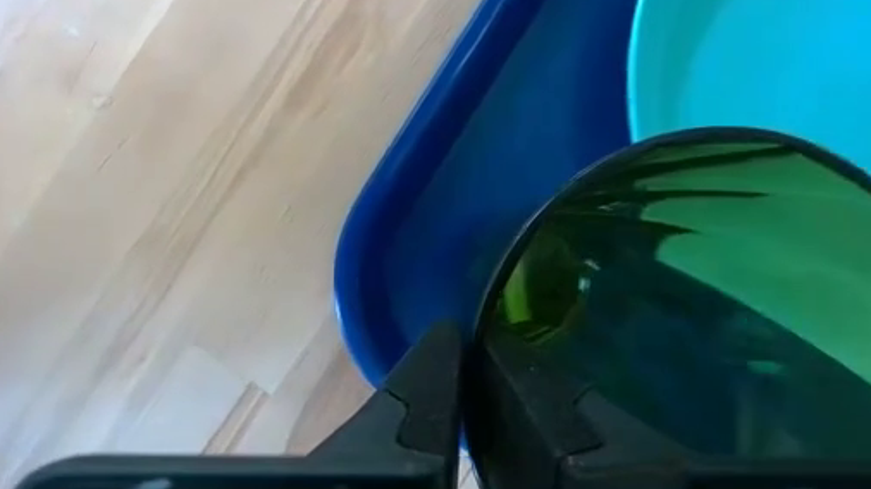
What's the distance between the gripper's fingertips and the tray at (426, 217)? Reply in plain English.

Straight-line range from the fingertips to the tray at (426, 217): 5.9 inches.

